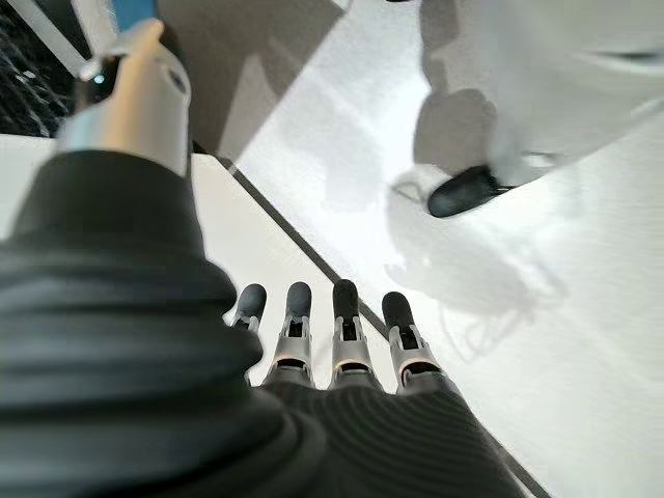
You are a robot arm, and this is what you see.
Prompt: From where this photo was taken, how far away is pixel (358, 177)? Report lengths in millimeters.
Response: Roughly 619 mm.

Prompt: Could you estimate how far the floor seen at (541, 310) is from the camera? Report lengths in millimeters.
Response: Roughly 542 mm.

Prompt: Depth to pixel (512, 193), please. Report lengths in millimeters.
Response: Roughly 536 mm.

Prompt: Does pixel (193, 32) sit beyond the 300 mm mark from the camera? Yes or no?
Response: Yes.

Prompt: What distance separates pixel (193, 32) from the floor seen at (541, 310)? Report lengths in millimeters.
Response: Roughly 845 mm.

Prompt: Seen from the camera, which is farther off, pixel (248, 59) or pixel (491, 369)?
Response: Pixel (248, 59).

